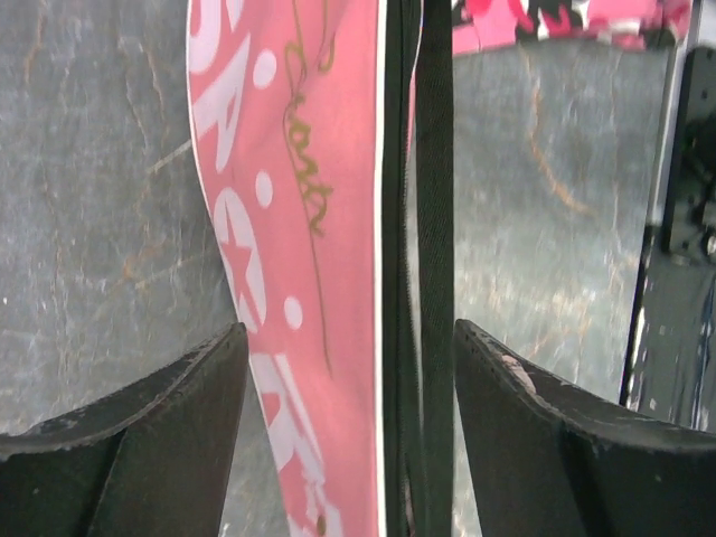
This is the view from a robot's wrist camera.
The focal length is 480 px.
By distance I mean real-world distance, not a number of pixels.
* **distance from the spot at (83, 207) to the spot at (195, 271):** 10 centimetres
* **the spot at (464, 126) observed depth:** 41 centimetres
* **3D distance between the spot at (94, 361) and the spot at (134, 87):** 21 centimetres
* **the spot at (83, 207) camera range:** 36 centimetres
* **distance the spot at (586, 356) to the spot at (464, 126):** 22 centimetres
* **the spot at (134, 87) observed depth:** 38 centimetres
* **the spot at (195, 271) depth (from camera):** 37 centimetres
